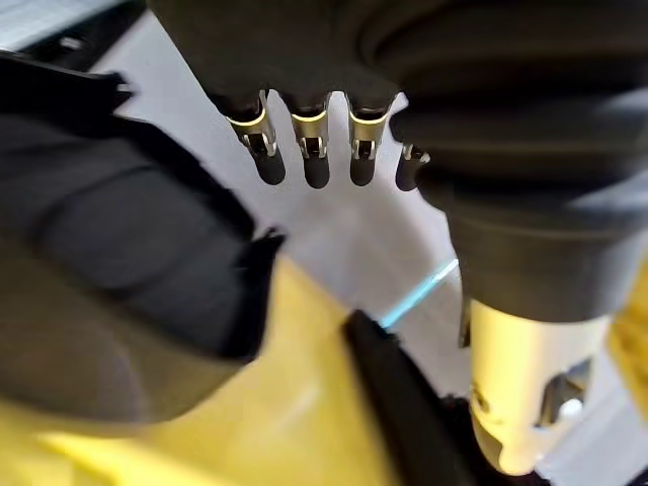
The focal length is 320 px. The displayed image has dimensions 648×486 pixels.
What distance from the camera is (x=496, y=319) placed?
0.074m

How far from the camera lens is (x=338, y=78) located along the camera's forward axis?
0.078 m

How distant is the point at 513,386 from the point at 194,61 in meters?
0.118

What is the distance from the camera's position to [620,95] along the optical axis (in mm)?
43

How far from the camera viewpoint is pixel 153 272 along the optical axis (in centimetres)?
20.8

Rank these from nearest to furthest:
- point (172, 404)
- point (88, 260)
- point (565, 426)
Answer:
point (565, 426), point (172, 404), point (88, 260)

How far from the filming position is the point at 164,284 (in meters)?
0.208

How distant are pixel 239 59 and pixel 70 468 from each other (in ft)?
0.402

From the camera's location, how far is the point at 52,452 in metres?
0.091

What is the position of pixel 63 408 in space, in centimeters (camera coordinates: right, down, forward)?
(-8.5, 4.7, 10.0)

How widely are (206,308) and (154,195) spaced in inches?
4.47

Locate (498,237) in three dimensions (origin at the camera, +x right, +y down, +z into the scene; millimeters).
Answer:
(32, -5, 61)

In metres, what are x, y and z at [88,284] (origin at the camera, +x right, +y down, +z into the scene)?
(-0.135, 0.013, 0.177)

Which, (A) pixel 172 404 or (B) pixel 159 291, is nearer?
(A) pixel 172 404

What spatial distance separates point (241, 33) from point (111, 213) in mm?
196

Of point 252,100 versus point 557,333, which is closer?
point 557,333

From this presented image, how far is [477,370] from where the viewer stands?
87 millimetres

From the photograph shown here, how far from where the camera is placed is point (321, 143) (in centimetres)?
16.3

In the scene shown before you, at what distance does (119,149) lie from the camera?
0.859 feet

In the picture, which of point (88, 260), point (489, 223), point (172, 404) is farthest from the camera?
point (88, 260)

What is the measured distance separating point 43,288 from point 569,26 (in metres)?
0.155

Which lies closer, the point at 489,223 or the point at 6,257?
the point at 489,223

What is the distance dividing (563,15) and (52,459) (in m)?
0.148
